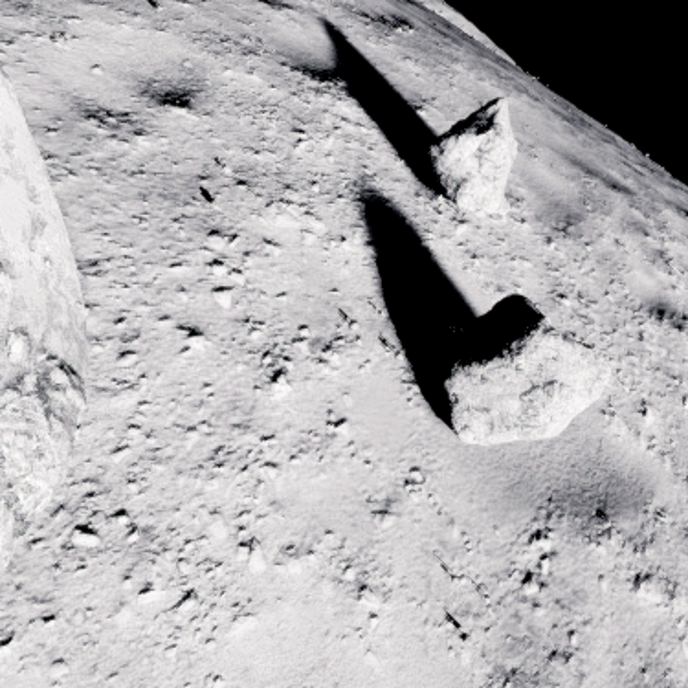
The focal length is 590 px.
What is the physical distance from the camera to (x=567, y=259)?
413 centimetres

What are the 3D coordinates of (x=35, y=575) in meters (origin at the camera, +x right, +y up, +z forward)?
(-0.77, -0.57, 1.63)

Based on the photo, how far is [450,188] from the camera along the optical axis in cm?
339

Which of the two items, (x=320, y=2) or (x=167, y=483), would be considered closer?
(x=167, y=483)

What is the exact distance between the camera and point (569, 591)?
2420mm

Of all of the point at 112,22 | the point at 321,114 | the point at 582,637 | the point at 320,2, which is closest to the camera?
the point at 582,637

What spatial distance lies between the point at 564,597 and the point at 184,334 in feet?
5.97

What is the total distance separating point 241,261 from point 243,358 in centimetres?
47

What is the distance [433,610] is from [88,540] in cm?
114

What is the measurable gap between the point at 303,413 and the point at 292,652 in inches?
30.5

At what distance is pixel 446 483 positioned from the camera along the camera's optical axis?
2409mm

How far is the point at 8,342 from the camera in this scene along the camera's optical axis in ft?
5.37

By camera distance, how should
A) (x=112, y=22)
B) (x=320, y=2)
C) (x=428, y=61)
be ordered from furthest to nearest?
(x=428, y=61) → (x=320, y=2) → (x=112, y=22)

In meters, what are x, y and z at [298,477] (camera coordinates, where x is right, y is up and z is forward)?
(-0.15, -0.46, 2.11)

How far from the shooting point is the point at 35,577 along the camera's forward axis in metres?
1.63

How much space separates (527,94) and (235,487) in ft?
23.3

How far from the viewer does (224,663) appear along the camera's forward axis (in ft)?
5.64

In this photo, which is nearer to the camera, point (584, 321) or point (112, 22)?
point (112, 22)

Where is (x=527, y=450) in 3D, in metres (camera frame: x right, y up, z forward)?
(0.88, -0.49, 2.74)

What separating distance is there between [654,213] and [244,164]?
16.4 feet

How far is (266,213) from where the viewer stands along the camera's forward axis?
273cm

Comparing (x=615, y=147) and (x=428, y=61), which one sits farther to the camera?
(x=615, y=147)

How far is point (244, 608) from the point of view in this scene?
5.95ft
